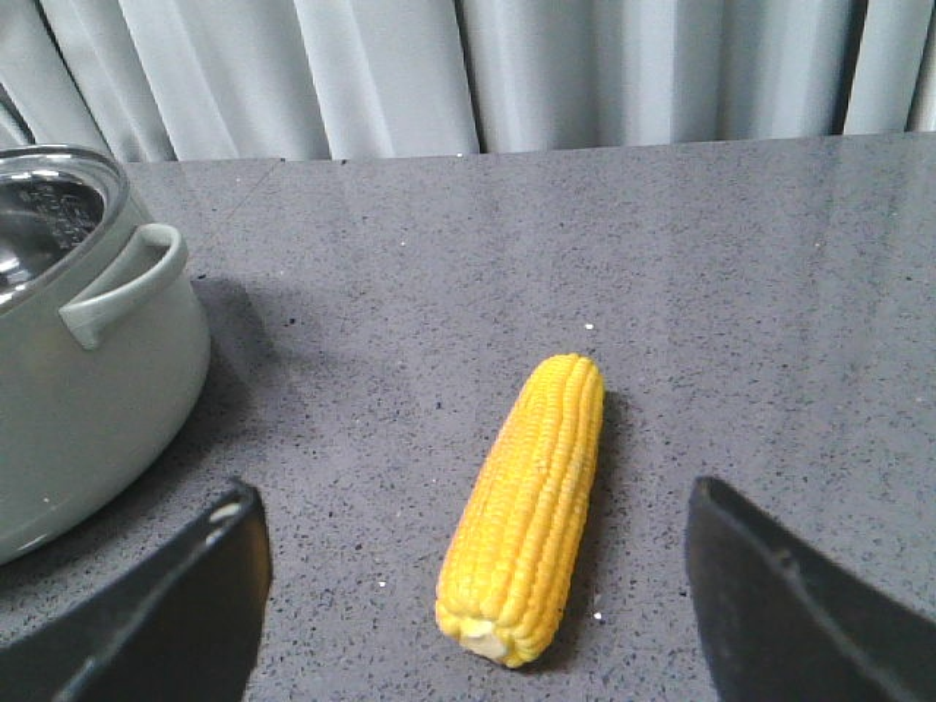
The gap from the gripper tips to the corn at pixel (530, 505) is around 17.7 cm.
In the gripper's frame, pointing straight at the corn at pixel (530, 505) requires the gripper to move down.
